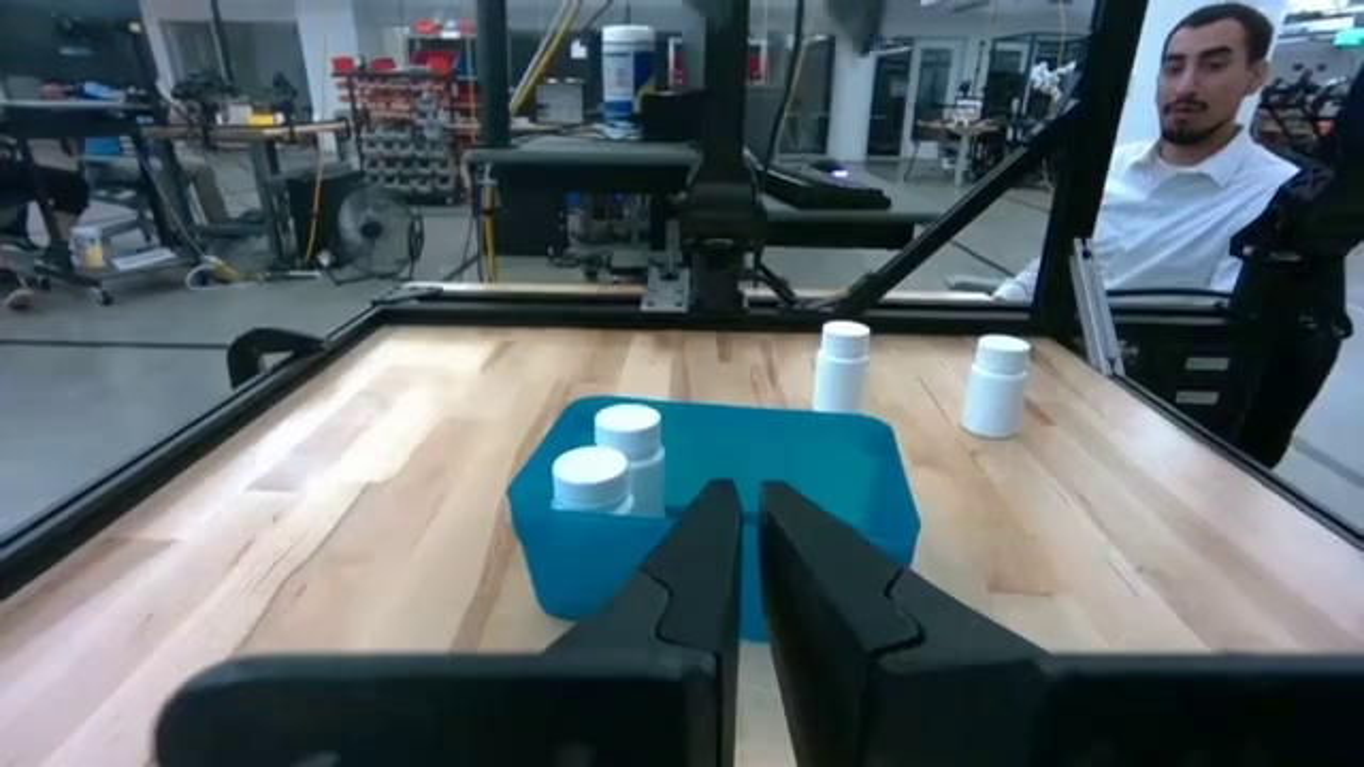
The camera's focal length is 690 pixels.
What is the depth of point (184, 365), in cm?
257.5
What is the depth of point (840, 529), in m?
0.085
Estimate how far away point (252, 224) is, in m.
3.583
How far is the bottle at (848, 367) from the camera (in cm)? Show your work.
Actual size ≈ 4.0 cm
Endpoints: (816, 364), (867, 370)
Size in the image = √((867 - 816)² + (370 - 364)²) = 51 px
Depth = focal length · actual size / size in the image = 690 · 4.0 / 51 = 54.1 cm
